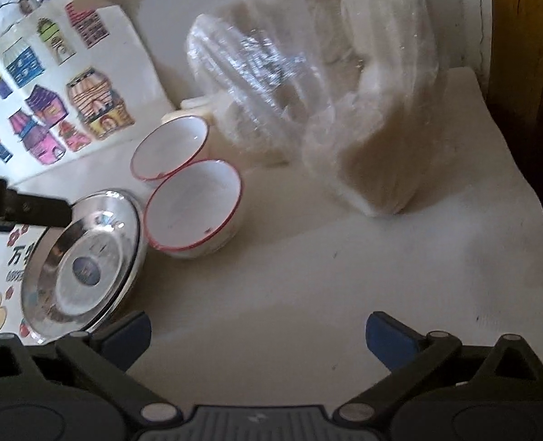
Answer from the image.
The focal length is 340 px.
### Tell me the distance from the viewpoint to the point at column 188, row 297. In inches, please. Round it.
The point at column 188, row 297 sits about 10 inches away.

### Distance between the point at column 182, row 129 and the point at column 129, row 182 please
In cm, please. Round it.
Roughly 9 centimeters in a straight line.

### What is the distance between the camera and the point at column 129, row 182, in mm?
368 millimeters.

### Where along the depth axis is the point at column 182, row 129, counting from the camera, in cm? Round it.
Maybe 34 centimeters.

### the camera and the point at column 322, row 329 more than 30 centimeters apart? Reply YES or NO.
NO

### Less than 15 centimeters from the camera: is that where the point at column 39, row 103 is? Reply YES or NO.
NO

